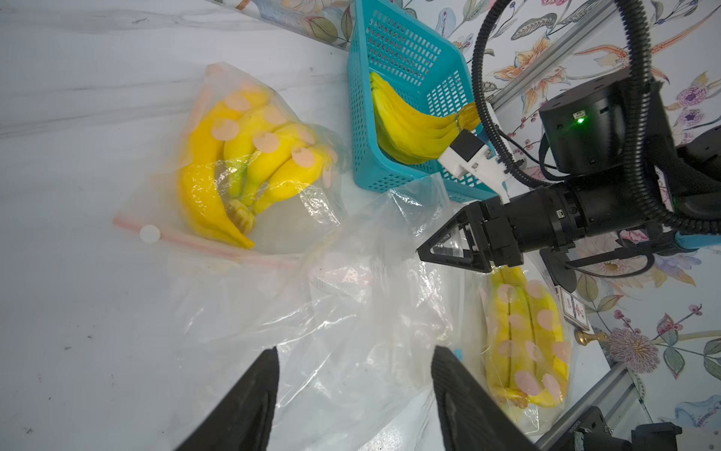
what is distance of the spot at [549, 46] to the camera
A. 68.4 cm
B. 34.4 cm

A

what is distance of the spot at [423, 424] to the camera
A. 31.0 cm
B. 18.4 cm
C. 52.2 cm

A

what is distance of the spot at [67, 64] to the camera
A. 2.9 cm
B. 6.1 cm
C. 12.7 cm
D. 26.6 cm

D

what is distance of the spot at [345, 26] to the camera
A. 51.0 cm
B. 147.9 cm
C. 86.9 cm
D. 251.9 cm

A

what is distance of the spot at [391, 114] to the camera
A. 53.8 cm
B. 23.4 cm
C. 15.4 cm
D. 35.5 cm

D

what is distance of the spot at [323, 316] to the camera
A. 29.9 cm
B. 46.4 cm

A

